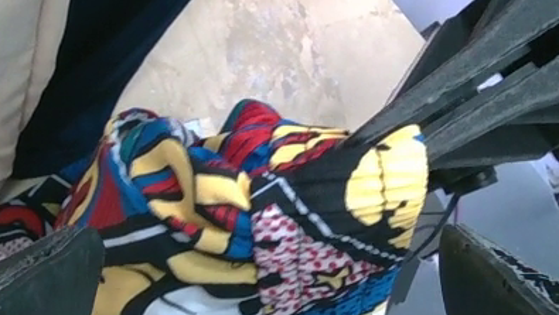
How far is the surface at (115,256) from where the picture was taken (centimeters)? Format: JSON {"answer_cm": 15.7}
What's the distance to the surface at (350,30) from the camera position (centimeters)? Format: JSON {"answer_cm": 71.6}
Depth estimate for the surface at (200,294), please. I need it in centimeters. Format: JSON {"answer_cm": 15.7}
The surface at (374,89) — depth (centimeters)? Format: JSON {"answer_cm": 70.0}
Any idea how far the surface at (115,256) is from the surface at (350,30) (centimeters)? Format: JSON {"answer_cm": 59.9}
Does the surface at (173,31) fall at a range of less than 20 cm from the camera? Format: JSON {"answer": false}
